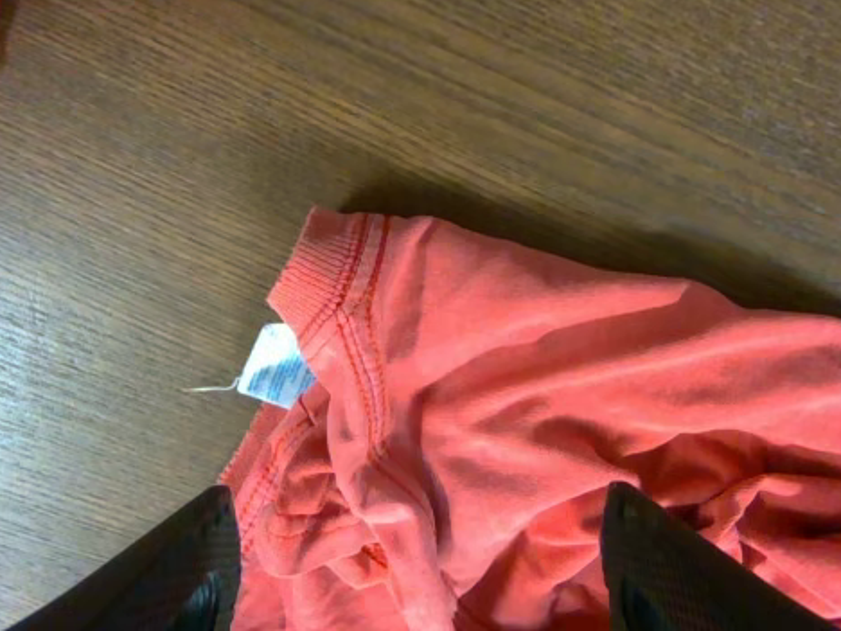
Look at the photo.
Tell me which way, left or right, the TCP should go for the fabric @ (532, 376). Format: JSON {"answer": "right"}
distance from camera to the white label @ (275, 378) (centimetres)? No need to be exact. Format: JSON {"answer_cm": 19}
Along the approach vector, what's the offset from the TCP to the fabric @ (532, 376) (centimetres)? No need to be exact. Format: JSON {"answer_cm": 8}
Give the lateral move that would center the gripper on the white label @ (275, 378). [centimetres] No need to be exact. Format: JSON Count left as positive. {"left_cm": 5}
